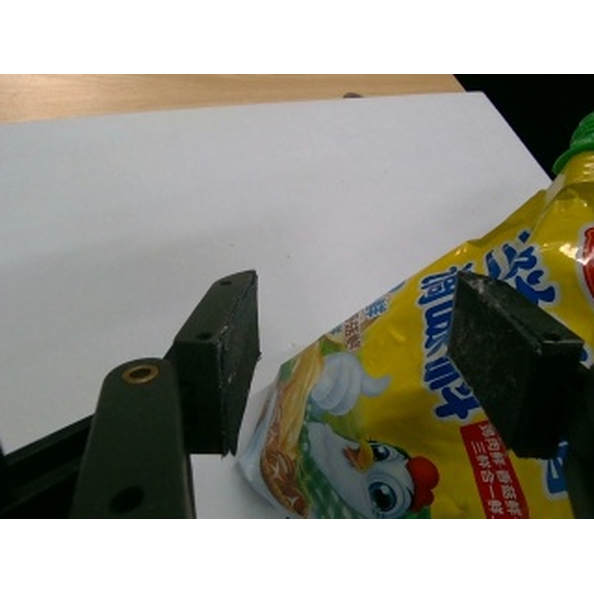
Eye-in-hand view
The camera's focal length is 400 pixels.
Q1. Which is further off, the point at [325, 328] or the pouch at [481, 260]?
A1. the point at [325, 328]

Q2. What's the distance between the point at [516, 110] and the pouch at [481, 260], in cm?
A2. around 71 centimetres

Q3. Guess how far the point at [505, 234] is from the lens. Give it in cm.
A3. around 13 centimetres

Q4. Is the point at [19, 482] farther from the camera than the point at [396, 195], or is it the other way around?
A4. the point at [396, 195]

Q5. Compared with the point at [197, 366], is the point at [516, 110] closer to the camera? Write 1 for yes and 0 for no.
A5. 0

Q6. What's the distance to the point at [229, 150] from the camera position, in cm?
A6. around 30 centimetres

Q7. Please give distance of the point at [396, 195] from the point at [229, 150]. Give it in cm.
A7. around 15 centimetres

